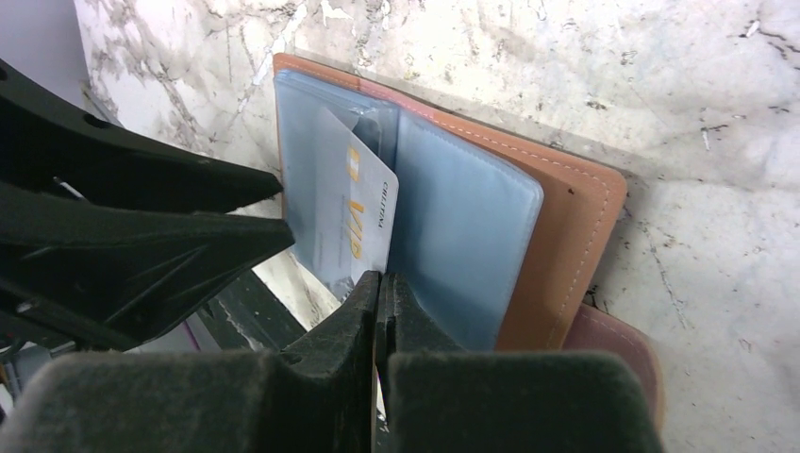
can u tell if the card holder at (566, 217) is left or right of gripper Right
